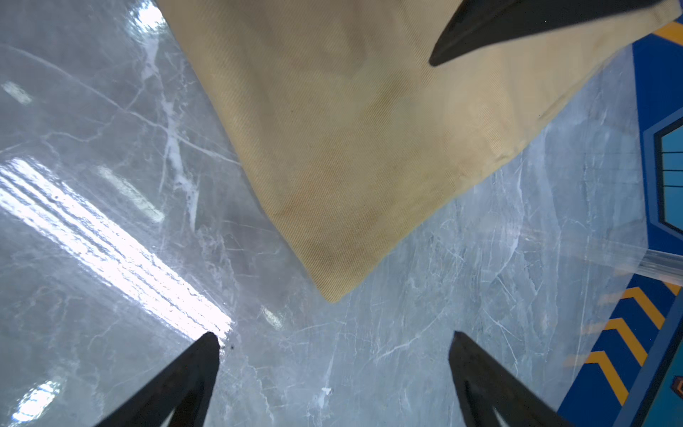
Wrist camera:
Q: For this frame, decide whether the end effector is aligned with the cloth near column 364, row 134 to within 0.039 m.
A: no
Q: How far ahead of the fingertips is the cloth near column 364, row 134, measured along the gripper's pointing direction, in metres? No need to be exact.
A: 0.12
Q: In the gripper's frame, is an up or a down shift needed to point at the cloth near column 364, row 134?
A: up
